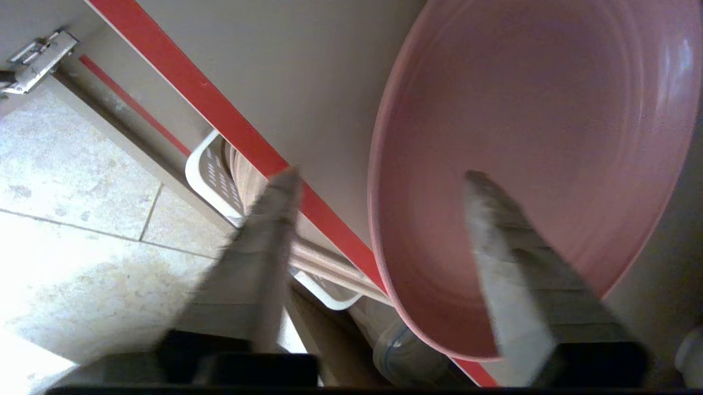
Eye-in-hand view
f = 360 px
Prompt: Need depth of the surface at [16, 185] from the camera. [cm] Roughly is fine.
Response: 47 centimeters.

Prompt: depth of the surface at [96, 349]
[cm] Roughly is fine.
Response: 58 centimeters.

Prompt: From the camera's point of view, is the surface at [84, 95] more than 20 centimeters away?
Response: Yes.

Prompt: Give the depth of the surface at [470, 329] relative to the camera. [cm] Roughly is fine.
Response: 17 centimeters.

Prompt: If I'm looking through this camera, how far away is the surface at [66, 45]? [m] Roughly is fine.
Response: 0.33 meters.

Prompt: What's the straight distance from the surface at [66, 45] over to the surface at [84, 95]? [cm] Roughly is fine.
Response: 10 centimeters.

